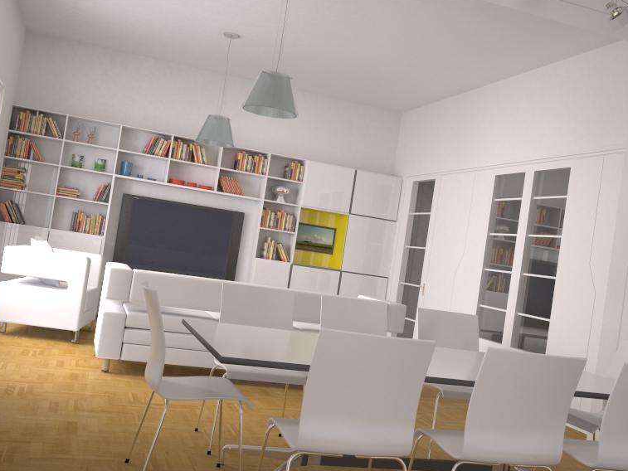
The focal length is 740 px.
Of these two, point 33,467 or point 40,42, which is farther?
point 40,42

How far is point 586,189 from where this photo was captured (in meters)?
6.75

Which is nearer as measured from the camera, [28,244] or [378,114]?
[28,244]

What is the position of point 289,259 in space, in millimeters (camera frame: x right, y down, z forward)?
(-338, 345, 10380)

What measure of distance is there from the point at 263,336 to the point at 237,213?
649 cm

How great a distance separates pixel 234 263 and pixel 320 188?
160 centimetres

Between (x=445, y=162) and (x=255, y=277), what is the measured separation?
2992 mm

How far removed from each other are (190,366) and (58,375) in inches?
55.9

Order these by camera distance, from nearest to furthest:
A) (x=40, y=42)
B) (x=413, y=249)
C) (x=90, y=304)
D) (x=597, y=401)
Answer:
(x=597, y=401) → (x=90, y=304) → (x=40, y=42) → (x=413, y=249)

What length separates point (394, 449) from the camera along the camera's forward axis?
9.34 ft

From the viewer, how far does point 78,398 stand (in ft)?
16.3

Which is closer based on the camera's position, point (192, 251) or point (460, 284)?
point (460, 284)

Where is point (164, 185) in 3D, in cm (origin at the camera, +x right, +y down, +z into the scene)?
(-200, -67, 988)

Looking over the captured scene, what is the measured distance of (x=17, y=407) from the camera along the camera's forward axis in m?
4.51

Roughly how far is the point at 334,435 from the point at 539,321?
195 inches

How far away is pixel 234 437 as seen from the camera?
14.9 ft

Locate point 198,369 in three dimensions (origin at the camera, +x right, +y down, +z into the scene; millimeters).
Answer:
(-1044, 1214, 6690)

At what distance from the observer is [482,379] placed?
293 cm

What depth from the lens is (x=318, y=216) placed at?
10.7 m

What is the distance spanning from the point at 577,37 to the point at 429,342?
16.1 feet

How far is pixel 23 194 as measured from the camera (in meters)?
9.50

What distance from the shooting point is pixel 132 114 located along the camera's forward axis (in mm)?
9964

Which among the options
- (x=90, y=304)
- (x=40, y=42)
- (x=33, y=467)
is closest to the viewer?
(x=33, y=467)
